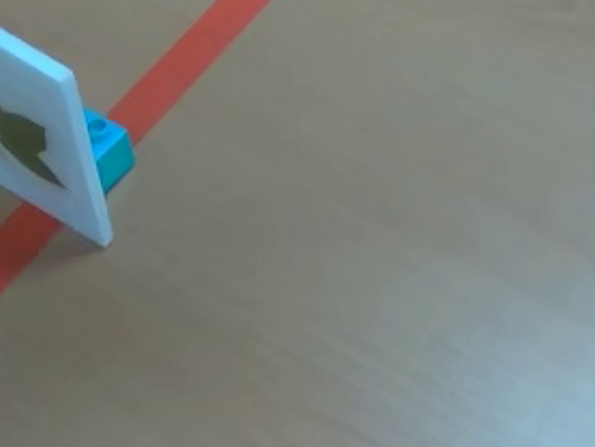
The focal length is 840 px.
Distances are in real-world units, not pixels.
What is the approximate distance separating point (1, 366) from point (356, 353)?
126 millimetres

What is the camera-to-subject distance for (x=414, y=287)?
0.31 m

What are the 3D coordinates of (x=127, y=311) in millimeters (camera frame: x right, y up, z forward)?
(-62, -33, 315)

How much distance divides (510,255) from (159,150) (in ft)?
0.48

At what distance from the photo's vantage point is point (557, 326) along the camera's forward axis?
0.30 meters

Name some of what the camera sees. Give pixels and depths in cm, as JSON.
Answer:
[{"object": "card", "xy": [9, 112], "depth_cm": 29.0}]

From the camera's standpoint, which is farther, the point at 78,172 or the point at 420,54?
the point at 420,54

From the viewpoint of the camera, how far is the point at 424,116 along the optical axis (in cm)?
35.5

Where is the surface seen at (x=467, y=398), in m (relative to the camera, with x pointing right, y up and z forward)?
(0.060, -0.062, 0.290)

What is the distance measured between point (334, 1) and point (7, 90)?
168mm

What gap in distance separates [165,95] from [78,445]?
0.15 meters

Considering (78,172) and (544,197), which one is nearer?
(78,172)

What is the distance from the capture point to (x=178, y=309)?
12.37 inches

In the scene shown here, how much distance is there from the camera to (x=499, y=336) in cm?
30.1

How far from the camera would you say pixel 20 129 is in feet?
0.97

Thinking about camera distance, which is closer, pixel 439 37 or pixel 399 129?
pixel 399 129

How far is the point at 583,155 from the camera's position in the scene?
342 millimetres

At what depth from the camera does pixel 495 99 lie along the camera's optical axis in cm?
35.8
